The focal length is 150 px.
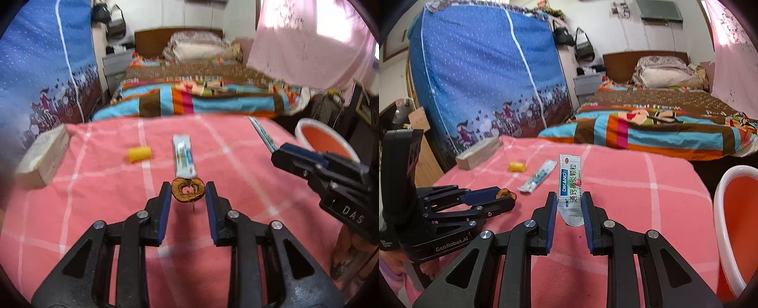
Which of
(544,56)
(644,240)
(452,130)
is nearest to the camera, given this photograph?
(644,240)

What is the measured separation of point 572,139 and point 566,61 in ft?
5.731

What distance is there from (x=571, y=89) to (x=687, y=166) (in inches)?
75.66

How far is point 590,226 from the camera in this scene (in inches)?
3.04

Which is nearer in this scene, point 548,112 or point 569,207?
point 569,207

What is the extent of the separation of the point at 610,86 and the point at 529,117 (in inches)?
43.93

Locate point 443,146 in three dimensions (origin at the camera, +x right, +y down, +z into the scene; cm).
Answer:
(-78.9, -7.5, 68.4)

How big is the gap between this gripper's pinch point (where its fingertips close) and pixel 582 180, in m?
0.063

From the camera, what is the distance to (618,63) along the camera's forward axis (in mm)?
1761

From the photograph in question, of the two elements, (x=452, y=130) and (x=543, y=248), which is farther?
(x=452, y=130)

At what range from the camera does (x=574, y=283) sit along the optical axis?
8.3cm

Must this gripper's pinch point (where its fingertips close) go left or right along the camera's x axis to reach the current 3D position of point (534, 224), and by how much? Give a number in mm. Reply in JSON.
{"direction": "left", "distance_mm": 19}

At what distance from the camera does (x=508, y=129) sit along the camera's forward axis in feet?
3.038

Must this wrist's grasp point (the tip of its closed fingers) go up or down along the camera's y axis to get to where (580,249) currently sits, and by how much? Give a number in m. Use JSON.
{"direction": "down", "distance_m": 0.043}

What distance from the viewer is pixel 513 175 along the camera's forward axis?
236mm

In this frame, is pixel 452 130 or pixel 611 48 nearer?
pixel 452 130

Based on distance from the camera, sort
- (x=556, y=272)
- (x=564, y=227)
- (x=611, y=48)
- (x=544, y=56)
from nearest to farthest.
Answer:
(x=556, y=272) < (x=564, y=227) < (x=544, y=56) < (x=611, y=48)

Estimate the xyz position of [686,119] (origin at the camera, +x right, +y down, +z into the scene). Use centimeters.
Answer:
(54.4, -17.5, 48.1)

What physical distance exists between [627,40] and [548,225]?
8.495 feet

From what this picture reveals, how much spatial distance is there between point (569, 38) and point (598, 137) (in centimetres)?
170.3

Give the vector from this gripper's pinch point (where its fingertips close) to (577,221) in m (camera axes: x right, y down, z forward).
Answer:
(0.008, 0.017, -0.014)

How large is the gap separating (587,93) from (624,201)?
2028 millimetres

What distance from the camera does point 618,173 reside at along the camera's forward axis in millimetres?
186

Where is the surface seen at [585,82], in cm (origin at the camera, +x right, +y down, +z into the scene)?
(26.4, -107.2, 186.0)

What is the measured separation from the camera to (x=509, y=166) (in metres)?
0.248

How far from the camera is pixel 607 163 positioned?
21.0 centimetres

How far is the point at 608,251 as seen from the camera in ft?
0.208
